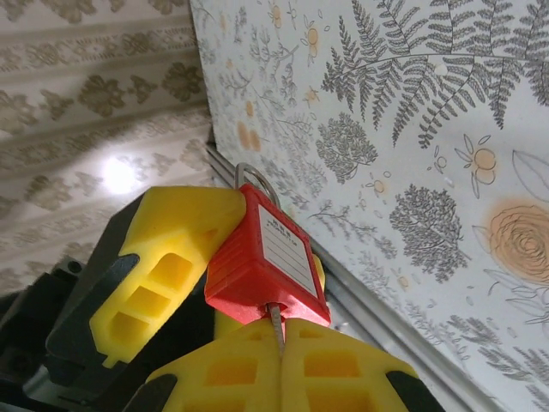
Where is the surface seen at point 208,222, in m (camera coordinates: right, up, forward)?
(-0.021, -0.005, 0.103)

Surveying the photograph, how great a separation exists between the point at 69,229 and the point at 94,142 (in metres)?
0.174

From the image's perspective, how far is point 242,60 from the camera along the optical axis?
37.8cm

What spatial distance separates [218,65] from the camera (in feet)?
1.494

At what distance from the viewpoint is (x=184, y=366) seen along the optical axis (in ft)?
0.215

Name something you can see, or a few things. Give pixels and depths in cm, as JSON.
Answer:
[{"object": "padlock", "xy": [266, 257], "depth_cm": 9.7}, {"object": "silver key", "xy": [276, 319], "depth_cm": 8.7}]

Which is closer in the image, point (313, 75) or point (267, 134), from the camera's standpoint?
point (313, 75)

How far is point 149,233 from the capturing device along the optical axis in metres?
0.099

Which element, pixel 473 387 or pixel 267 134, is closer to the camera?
pixel 473 387

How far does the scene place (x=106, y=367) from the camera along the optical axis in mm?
106

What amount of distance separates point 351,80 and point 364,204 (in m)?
0.091

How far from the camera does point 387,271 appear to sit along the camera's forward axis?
25.6 cm

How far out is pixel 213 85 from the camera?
0.503 m

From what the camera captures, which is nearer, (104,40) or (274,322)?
(274,322)

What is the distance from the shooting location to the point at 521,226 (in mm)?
152

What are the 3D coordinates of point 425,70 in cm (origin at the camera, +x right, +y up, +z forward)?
(7.7, 7.0, 17.2)

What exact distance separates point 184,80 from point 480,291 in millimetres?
571

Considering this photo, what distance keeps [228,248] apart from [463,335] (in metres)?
0.179
